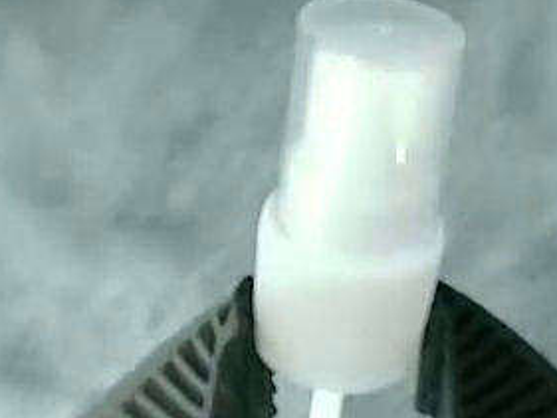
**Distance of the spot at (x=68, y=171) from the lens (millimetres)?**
Roughly 182 mm.

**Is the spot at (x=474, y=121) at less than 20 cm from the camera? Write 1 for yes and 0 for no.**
1

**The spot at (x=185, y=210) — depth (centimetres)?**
The depth is 18.3 cm.

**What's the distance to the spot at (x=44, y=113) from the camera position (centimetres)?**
The camera is 17.8 cm from the spot at (x=44, y=113).

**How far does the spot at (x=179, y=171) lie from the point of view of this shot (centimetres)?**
Somewhere near 18.0 cm.

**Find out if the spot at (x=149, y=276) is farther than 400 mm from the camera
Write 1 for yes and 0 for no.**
0

